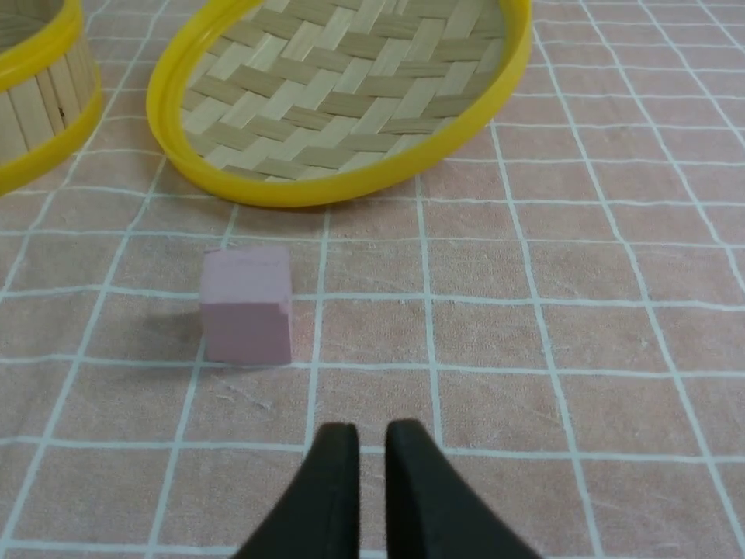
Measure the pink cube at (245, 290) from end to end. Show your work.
True size ~ 4.7 cm
Edges: (245, 248), (245, 364)
Size in the image = 364 - 248 = 116 px
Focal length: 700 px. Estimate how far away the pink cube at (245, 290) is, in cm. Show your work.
Distance = focal length * true size / size in the image = 700 * 4.7 / 116 = 28.4 cm
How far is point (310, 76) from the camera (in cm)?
43.8
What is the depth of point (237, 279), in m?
0.273
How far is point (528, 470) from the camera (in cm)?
24.8
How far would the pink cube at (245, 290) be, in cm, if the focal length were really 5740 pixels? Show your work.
Distance = focal length * true size / size in the image = 5740 * 4.7 / 116 = 232.6 cm
